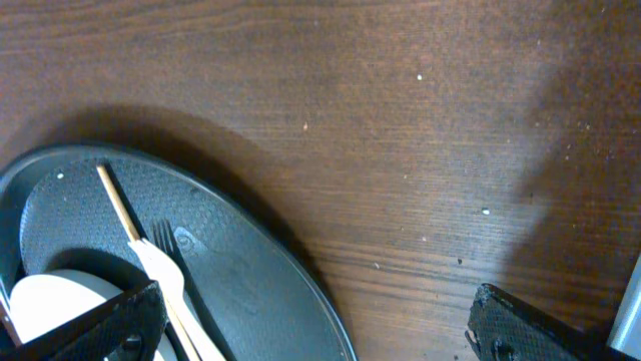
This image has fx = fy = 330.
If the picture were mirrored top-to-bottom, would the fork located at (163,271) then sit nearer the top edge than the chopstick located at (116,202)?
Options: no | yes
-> yes
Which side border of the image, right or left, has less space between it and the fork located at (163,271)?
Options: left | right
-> left
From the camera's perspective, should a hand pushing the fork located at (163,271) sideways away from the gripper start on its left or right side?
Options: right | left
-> right
